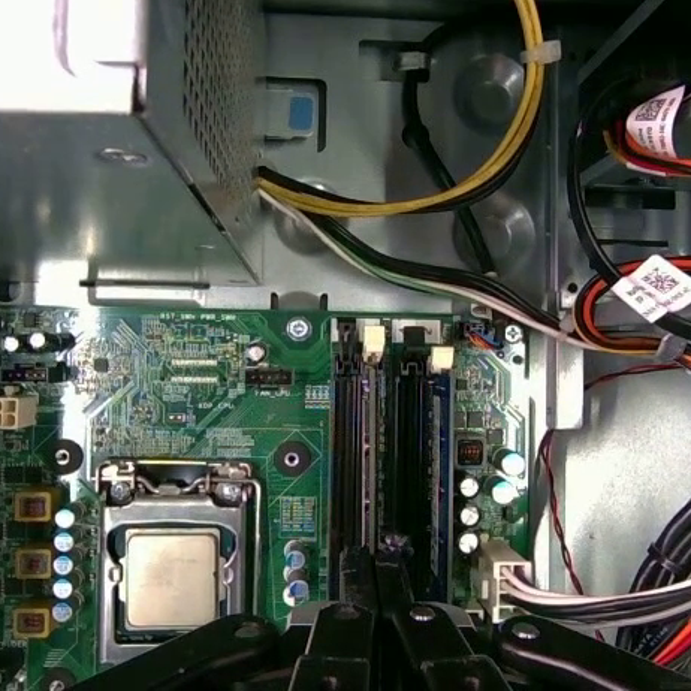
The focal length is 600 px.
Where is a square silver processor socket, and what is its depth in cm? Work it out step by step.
Pixel: (169, 585)
Edge pixels: (169, 530), (169, 628)
Span in the image = 628 − 530 = 98 px
Real span ≈ 3.2 cm
Distance from the camera = focal length × real span / span in the image = 600 × 3.2 / 98 = 19.6 cm
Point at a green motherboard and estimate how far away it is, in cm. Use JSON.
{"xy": [30, 430], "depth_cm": 19.4}
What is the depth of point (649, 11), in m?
0.16
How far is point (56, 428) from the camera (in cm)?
19.4
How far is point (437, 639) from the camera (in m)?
0.09
